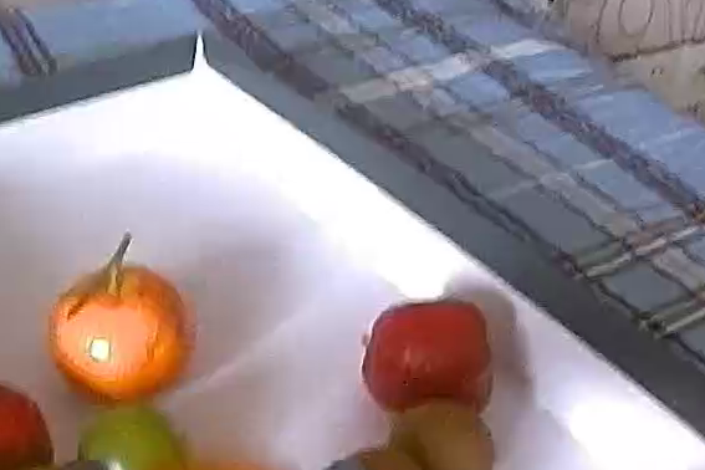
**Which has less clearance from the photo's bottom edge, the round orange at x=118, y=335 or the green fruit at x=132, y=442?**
the green fruit

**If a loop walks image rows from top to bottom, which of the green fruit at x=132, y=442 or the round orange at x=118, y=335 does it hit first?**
the round orange

